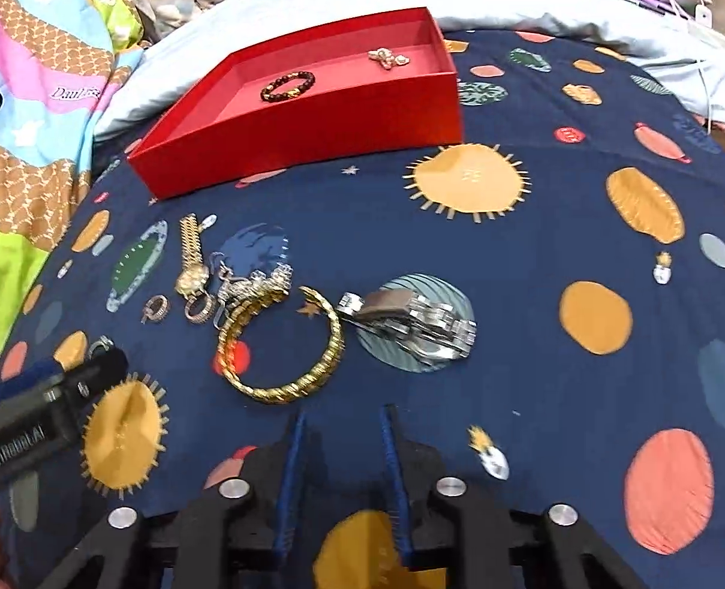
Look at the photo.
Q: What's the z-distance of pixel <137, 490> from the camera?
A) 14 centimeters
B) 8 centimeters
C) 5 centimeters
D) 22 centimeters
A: A) 14 centimeters
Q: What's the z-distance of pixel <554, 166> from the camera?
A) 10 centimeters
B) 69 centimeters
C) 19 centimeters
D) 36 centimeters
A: C) 19 centimeters
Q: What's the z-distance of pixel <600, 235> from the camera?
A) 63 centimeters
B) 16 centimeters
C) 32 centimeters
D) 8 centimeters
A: B) 16 centimeters
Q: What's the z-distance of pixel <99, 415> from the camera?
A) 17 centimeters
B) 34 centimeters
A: A) 17 centimeters
